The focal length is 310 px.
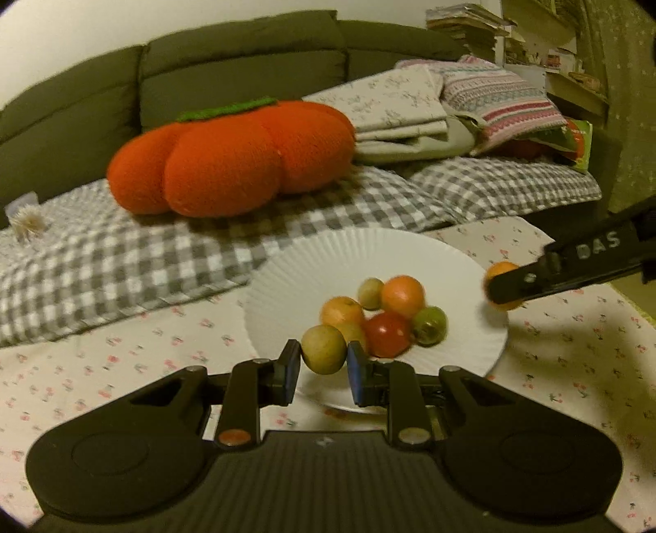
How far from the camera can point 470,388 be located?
8.2 cm

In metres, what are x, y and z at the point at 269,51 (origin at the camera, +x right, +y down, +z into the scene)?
(-0.147, -0.606, 0.656)

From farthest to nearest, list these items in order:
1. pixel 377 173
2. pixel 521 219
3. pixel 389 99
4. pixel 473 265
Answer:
pixel 389 99
pixel 377 173
pixel 521 219
pixel 473 265

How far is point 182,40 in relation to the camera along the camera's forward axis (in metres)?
0.609

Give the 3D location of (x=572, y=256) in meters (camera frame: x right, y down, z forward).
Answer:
(0.108, -0.008, 0.100)

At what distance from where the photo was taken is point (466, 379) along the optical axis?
8.5cm

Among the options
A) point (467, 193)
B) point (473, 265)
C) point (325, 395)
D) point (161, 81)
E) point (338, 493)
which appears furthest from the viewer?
point (161, 81)

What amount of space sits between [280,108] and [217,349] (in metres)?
0.293

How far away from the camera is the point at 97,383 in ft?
0.685

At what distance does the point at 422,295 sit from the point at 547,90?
139.2cm

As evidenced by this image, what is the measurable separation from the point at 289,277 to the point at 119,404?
21.8cm

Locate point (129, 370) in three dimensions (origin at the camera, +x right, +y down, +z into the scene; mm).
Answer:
(-174, 85, 224)

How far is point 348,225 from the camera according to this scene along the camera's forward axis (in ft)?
1.143

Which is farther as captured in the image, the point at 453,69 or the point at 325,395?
the point at 453,69

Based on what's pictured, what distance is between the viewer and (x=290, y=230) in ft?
1.102

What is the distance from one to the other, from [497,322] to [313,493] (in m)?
0.209

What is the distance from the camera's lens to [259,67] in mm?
659

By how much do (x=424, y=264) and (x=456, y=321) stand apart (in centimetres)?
7.3

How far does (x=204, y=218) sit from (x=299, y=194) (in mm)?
121

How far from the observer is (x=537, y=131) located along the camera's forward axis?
0.501 m

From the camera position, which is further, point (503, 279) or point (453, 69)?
point (453, 69)

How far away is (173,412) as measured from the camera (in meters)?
0.065

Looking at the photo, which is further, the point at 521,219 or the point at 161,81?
the point at 161,81
